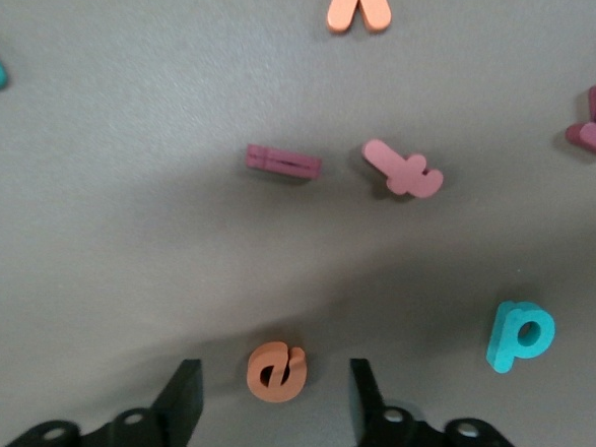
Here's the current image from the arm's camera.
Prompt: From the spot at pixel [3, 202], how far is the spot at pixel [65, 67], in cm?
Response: Looks like 5.8 cm.

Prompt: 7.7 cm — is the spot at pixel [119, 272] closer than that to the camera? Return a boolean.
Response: False

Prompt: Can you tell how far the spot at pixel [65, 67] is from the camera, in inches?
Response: Its depth is about 5.6 in.

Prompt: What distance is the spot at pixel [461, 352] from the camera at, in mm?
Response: It's roughly 177 mm from the lens.

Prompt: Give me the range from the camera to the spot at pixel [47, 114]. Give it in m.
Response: Estimated at 0.146 m.

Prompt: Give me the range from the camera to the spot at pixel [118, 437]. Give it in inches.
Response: Close to 4.1 in.

